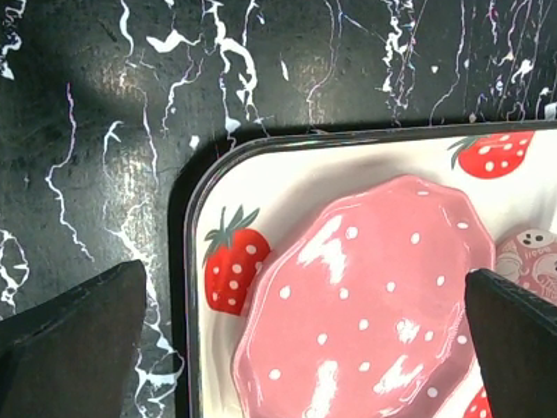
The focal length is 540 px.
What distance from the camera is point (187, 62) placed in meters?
0.256

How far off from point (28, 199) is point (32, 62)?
0.058 m

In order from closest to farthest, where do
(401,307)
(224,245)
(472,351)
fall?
(224,245) < (401,307) < (472,351)

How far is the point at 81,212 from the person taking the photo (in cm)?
25.3

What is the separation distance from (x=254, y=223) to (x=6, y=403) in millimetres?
210

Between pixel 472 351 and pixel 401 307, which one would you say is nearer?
pixel 401 307

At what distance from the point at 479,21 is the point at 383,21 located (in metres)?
0.075

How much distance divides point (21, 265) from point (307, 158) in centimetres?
14.4

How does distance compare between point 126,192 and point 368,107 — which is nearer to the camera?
point 126,192

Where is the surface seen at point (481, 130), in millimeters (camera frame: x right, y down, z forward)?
(128, -50, 334)

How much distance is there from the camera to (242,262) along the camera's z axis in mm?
295

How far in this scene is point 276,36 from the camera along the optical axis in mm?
272

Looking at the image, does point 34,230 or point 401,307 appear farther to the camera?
point 401,307

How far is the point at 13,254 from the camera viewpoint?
9.66 inches

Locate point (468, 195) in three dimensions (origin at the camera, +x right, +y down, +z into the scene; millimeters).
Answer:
(130, -9, 362)

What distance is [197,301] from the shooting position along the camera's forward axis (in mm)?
274

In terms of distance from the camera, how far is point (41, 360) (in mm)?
94

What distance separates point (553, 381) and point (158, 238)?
0.695 feet

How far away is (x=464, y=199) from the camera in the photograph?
1.071 feet

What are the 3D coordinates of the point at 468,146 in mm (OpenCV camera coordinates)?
(123, -40, 344)

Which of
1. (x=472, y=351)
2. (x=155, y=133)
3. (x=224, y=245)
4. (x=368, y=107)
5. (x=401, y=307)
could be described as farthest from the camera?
(x=472, y=351)

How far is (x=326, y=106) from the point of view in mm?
296

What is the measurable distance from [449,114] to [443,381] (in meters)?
0.187
